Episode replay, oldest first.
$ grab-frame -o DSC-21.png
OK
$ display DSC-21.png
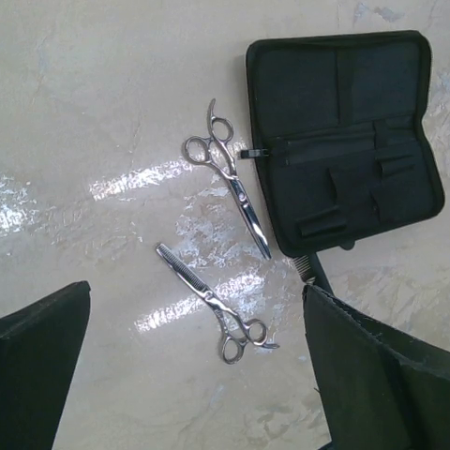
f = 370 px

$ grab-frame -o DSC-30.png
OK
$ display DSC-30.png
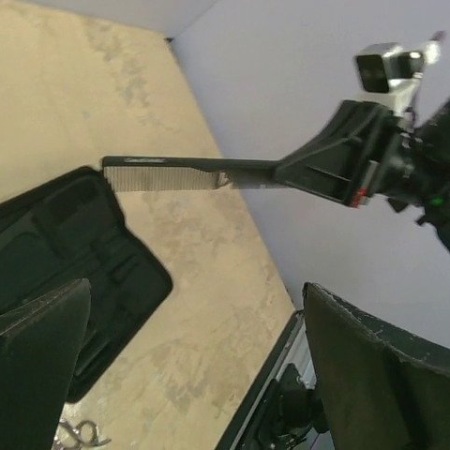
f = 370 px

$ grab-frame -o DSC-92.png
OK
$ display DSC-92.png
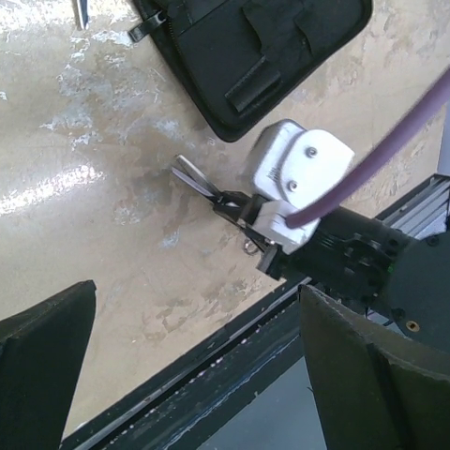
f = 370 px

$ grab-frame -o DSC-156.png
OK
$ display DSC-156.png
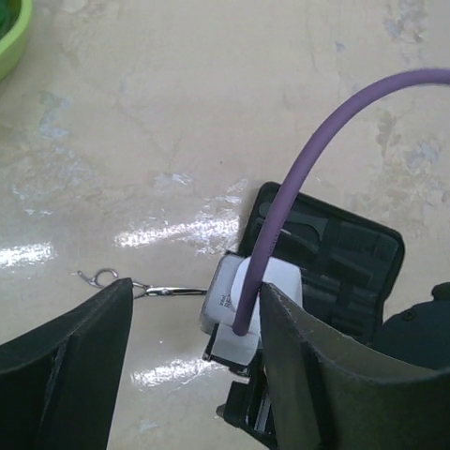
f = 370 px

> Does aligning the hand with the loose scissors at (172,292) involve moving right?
Nope.
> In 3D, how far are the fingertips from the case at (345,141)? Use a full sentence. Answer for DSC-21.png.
The distance separating the case at (345,141) from the fingertips is 31.1 centimeters.
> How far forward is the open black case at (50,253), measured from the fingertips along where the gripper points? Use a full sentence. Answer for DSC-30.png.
Projected onto the approach axis, the distance from the fingertips to the open black case at (50,253) comes to 17.5 centimeters.
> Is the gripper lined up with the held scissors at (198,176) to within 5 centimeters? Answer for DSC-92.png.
Nope.
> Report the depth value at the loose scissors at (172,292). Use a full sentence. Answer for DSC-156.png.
The estimated depth of the loose scissors at (172,292) from the camera is 43.3 centimeters.
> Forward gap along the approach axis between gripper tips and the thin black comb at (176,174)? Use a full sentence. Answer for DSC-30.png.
In the gripper's forward direction, the gap from the tips to the thin black comb at (176,174) measures 15.6 centimeters.
